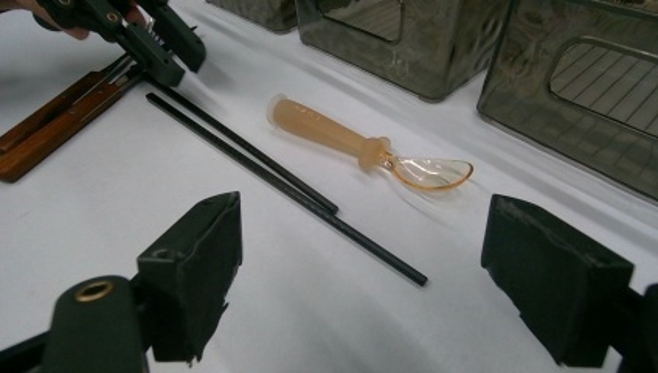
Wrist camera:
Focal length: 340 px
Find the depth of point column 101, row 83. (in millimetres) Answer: 268 millimetres, roughly.
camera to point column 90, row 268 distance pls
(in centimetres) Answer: 16.3 centimetres.
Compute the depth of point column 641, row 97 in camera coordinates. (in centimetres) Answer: I'd say 21.5 centimetres.
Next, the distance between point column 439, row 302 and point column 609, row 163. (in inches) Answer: Around 4.6 inches, point to point.
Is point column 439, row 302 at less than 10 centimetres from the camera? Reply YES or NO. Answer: NO
